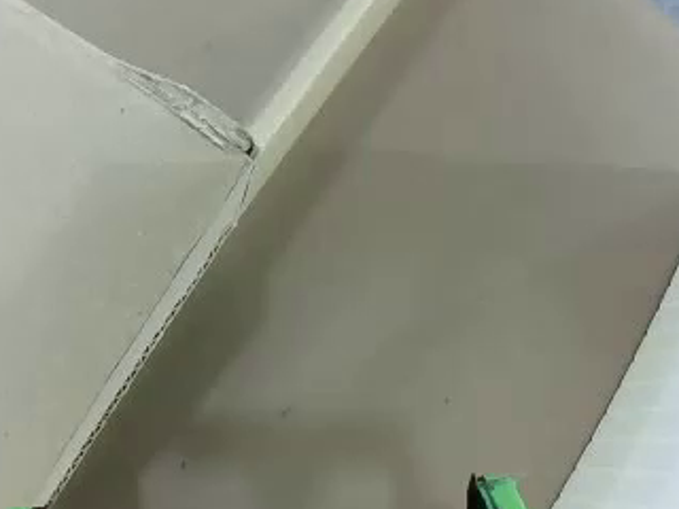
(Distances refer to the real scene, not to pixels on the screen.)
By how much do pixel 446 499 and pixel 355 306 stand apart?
71 millimetres

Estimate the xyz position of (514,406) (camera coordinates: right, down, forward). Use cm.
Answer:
(5.9, 5.0, 25.3)

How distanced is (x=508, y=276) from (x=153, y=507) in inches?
5.59

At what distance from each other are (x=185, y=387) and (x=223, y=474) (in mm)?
31

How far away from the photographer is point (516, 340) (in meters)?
0.259

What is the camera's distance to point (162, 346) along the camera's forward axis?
246 millimetres

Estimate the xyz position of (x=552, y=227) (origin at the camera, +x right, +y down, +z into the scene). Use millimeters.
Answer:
(76, -10, 271)

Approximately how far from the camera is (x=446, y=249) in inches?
10.40

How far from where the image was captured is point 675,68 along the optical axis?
11.47 inches

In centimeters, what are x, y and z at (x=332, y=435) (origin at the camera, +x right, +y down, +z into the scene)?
(-0.2, 5.8, 24.4)

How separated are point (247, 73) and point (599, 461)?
17.0 cm

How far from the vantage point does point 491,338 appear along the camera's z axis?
0.846 feet

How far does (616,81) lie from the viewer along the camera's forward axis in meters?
0.287

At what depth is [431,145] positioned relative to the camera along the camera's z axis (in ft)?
0.894

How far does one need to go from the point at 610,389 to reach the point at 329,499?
0.105 metres

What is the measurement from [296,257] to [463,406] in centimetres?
7.4

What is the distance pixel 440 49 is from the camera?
281mm

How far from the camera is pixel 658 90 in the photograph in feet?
0.948
